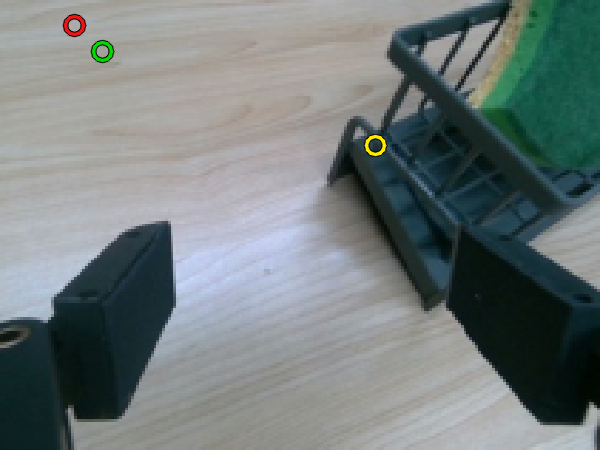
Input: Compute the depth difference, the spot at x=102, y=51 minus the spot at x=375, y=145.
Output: Looks like 7.4 cm.
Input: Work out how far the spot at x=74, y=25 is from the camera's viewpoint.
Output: The depth is 27.5 cm.
